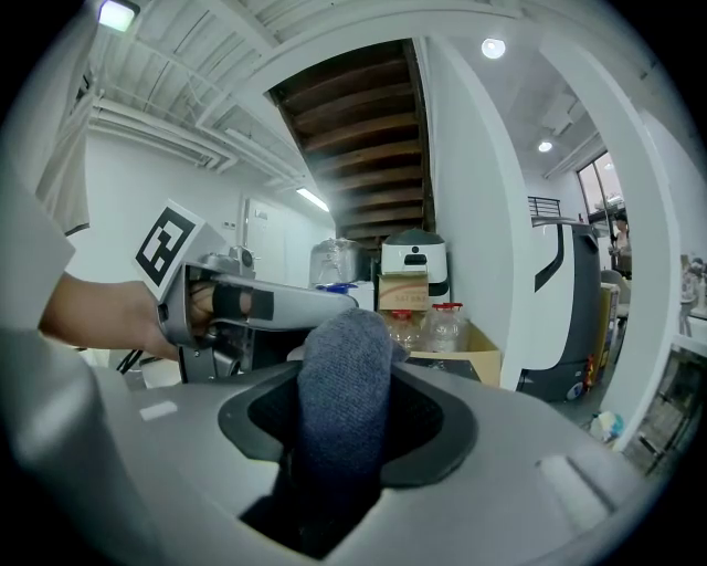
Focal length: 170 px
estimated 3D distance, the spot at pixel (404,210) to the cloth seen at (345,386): 2.3 metres
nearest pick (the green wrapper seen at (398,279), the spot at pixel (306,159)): green wrapper not found
